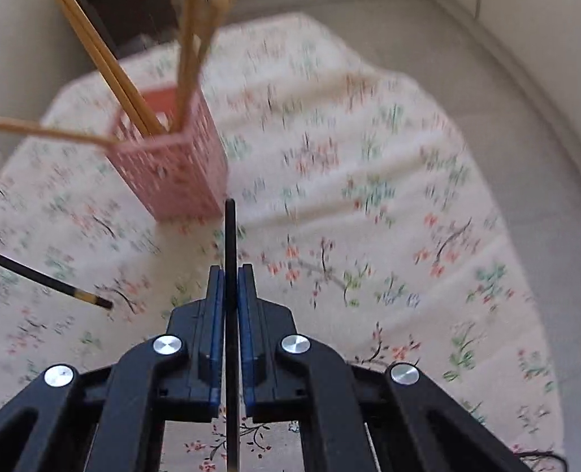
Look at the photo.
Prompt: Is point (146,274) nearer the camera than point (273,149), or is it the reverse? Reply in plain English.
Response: Looks like point (146,274).

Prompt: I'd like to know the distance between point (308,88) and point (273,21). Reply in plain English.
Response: Around 7.9 inches.

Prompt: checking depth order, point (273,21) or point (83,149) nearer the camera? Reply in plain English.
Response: The nearer one is point (83,149).

